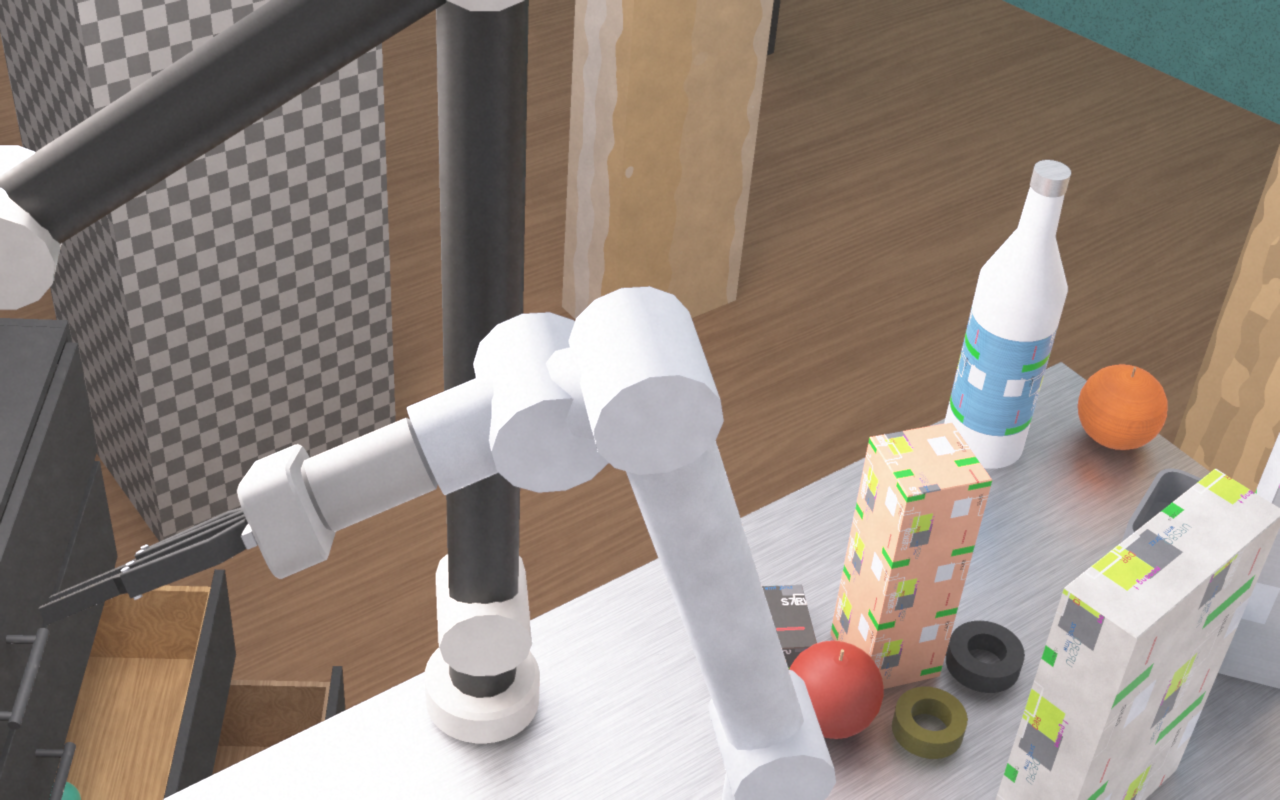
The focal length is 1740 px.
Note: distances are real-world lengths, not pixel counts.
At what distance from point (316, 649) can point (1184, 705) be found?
158.0 cm

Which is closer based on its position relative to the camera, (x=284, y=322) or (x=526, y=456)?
(x=526, y=456)

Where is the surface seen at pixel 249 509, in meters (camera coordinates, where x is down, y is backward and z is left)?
(0.056, -0.887, 0.200)

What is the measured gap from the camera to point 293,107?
2.359 metres

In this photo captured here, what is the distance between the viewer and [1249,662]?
1.407 m

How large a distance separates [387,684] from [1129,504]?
4.218 ft

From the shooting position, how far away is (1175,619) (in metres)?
1.107

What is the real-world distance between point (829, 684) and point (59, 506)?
847 millimetres

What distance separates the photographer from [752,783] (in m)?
1.105

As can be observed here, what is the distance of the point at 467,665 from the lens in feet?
4.163

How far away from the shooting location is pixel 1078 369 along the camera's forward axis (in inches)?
125.33

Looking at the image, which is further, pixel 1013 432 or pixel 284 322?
pixel 284 322

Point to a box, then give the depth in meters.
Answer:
(910, 550), 1.283 meters

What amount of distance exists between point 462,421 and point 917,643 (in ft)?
1.853

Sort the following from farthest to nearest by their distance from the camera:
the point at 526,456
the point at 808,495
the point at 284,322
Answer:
the point at 284,322
the point at 808,495
the point at 526,456

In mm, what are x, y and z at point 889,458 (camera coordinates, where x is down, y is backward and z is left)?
(43, -1271, -183)

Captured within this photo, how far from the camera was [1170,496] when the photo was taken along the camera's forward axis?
1569 mm

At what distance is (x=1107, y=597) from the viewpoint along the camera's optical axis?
1092mm
